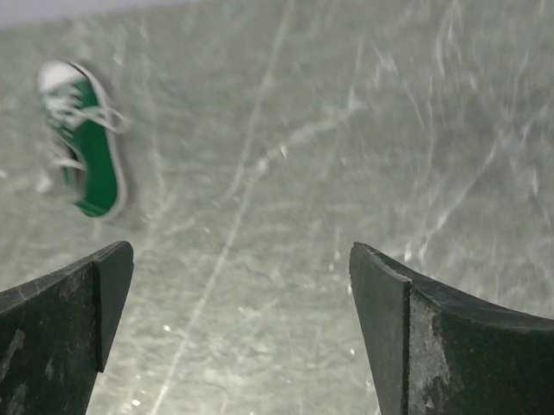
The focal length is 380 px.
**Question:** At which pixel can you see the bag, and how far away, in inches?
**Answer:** Can't see any bag

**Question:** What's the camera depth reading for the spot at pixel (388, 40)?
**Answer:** Approximately 19.6 inches

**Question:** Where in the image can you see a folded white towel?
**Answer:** Not visible

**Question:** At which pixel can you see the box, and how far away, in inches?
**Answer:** Not visible

